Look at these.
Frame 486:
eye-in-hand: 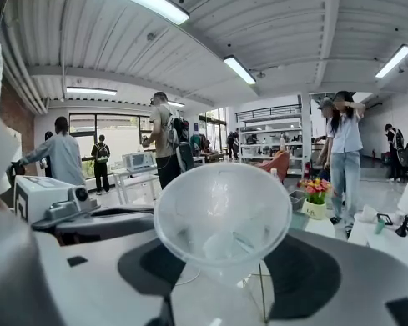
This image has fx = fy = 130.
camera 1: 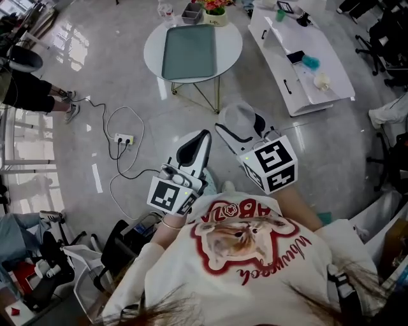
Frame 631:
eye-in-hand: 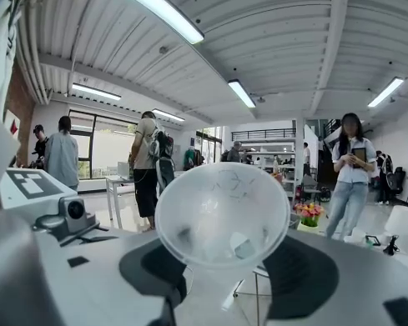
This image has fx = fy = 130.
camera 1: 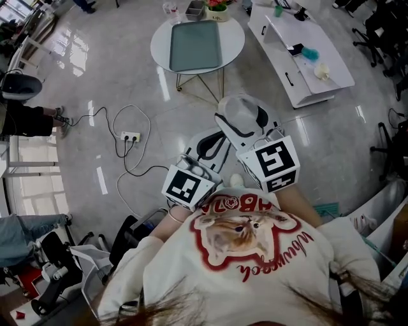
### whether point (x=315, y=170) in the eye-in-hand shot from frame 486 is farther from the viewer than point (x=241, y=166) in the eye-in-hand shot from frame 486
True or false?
true

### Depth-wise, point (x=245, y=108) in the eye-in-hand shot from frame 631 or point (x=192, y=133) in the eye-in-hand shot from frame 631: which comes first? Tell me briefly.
Closer: point (x=245, y=108) in the eye-in-hand shot from frame 631

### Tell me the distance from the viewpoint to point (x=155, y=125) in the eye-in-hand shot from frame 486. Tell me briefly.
4.6 ft, roughly.

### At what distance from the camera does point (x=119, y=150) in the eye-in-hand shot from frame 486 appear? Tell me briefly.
Estimated at 15.6 ft.

